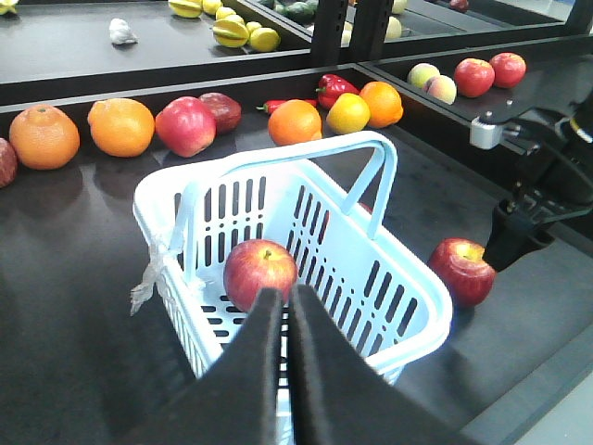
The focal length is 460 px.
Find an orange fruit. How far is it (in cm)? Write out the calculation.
Location: (120, 120)
Endpoints: (120, 98), (120, 157)
Apparent span = 157 − 98 = 59 px
Real span ≈ 8.8 cm
Depth = focal length × real span / apparent span = 460 × 8.8 / 59 = 68.6 cm
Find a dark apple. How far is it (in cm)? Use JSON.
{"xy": [456, 261], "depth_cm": 52.2}
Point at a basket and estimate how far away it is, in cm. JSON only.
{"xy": [196, 209], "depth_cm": 31.3}
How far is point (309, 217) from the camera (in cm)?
49.8
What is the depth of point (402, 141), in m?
0.903
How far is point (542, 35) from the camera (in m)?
1.551
